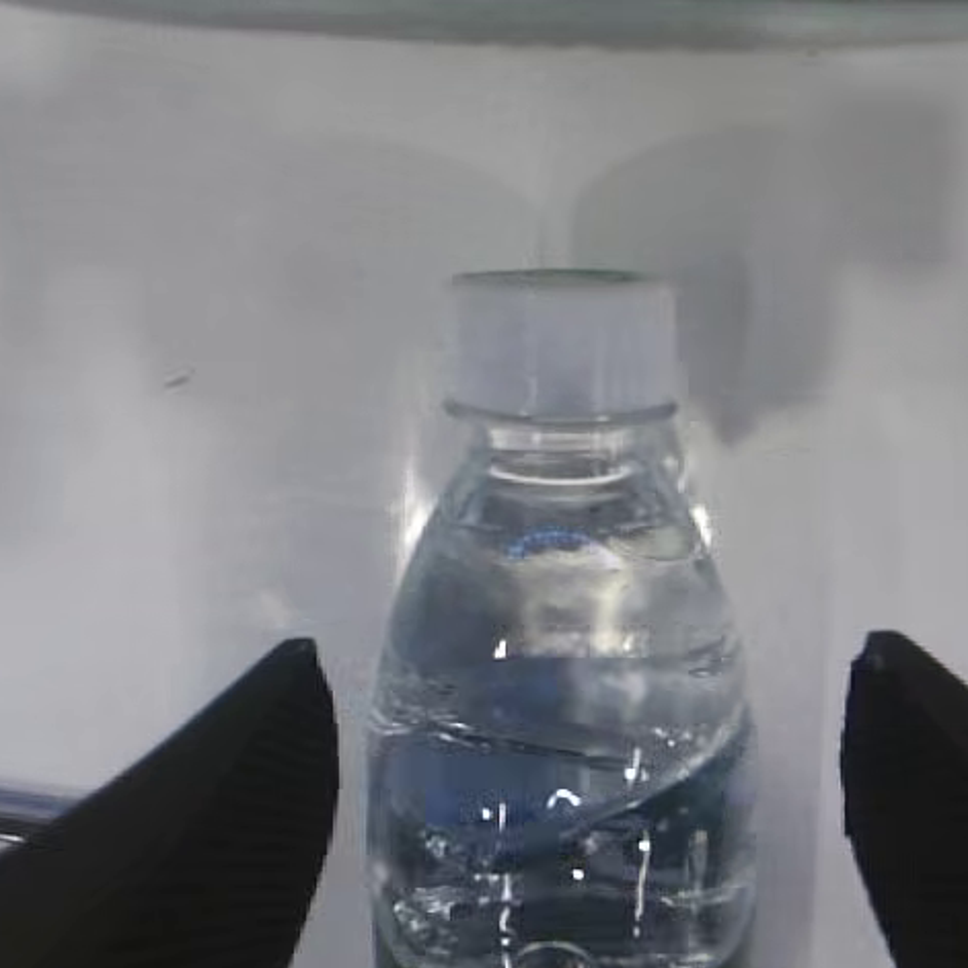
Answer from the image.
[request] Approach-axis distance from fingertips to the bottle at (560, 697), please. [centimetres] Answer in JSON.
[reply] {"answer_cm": 1.0}
